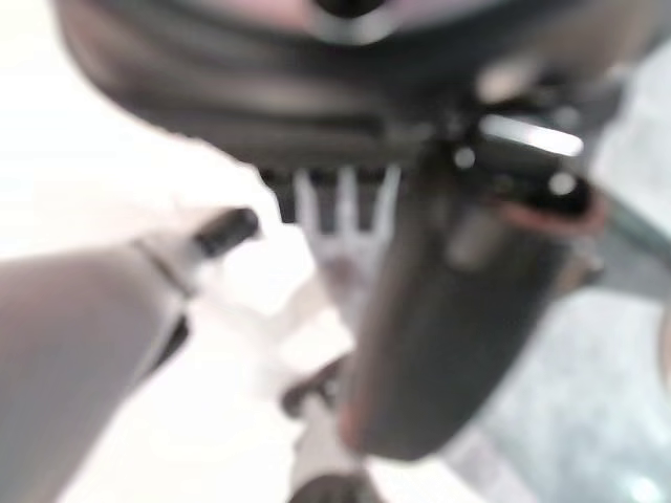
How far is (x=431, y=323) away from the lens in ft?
0.200

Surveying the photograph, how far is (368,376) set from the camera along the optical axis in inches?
3.05

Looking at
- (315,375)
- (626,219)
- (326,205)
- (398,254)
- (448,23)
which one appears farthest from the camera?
(315,375)

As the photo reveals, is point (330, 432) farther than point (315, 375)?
No

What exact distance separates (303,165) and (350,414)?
0.067 metres

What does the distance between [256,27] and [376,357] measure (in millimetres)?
64

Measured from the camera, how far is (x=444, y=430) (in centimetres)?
7.4

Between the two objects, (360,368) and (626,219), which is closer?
(360,368)

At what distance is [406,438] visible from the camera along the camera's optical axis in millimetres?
81

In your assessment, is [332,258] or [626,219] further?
[332,258]

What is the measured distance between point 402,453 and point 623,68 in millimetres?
94

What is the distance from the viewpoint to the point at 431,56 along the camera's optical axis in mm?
44

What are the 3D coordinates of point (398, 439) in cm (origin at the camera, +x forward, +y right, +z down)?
(8.3, 1.3, 4.6)

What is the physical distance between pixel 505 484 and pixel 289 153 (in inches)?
33.68

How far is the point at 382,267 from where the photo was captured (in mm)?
71

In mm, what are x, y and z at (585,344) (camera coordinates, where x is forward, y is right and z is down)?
(708, 523, 179)

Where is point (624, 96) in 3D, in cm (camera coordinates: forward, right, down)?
(5.8, 5.0, -3.1)

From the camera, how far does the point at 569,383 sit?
705 mm

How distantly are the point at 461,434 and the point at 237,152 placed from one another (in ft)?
0.259

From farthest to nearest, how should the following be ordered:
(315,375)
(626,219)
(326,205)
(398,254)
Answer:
(315,375)
(626,219)
(326,205)
(398,254)

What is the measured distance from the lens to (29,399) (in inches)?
2.64

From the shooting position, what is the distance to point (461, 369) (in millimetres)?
64
